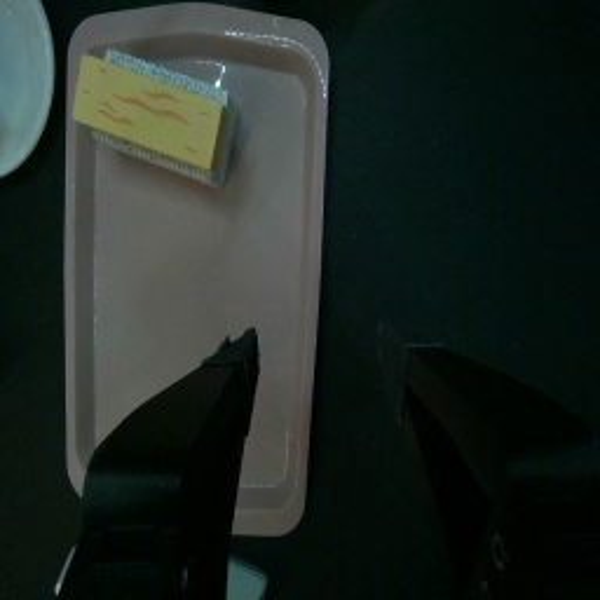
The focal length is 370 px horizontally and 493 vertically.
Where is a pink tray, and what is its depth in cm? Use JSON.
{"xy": [202, 282], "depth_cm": 23.5}
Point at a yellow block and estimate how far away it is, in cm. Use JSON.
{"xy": [155, 116], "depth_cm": 19.5}
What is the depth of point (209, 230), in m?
0.234
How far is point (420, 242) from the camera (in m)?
0.233
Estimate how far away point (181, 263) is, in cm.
23.6
